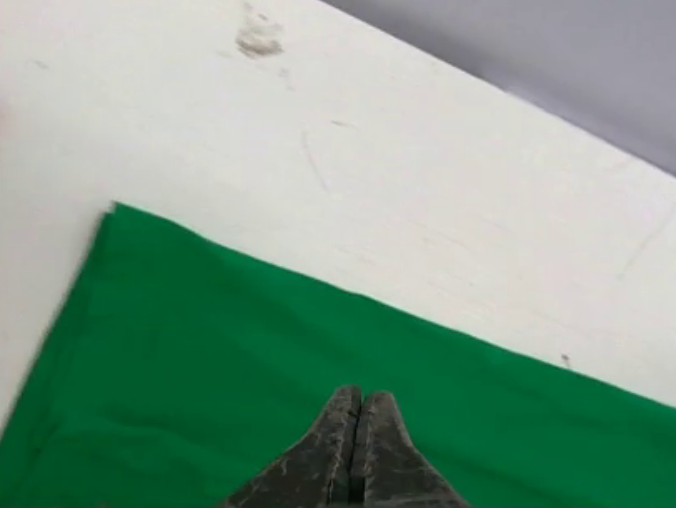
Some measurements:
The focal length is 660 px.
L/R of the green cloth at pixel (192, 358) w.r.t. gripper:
Left
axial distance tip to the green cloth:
112 mm
